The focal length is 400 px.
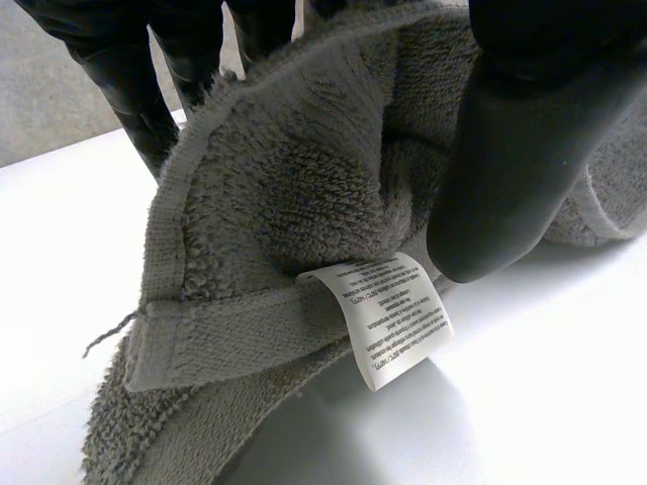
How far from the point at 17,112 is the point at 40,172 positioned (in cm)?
10.7

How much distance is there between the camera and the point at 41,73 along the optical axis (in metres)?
0.54

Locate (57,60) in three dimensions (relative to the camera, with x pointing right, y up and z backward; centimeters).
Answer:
(-36.8, 25.6, -54.2)

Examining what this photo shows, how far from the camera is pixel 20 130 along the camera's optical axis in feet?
1.84

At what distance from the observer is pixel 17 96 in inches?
21.33

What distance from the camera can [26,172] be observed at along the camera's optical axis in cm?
53.3

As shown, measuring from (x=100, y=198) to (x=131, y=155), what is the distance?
0.369ft

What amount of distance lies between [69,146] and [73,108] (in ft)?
0.18

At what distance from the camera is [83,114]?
0.58 meters

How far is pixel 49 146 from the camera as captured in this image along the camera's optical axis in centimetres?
58.2

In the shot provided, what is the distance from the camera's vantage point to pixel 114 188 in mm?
438

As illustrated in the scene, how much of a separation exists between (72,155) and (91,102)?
3.52 inches

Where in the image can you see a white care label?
[390,318]

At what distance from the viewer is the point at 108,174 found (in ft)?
1.55

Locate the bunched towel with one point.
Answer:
[294,193]

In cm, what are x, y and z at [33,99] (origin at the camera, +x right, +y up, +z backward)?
(-40.7, 20.5, -55.1)
